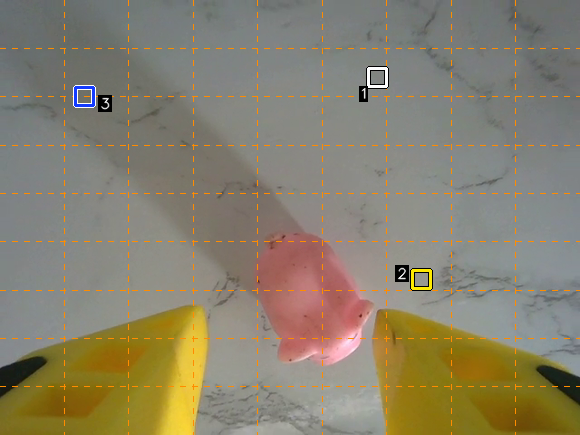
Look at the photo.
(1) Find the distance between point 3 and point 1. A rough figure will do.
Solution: 4 inches.
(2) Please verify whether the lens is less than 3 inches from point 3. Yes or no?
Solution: No.
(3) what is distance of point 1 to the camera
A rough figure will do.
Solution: 5 inches.
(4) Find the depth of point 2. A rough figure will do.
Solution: 5 inches.
